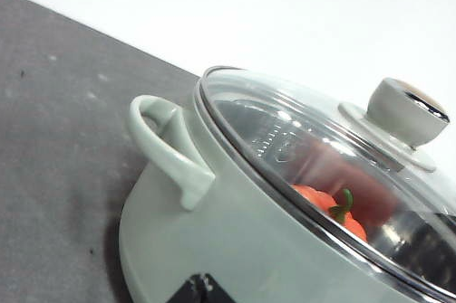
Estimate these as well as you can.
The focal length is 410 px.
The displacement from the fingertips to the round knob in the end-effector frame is 11.4 cm right, 4.0 cm up and 11.9 cm forward.
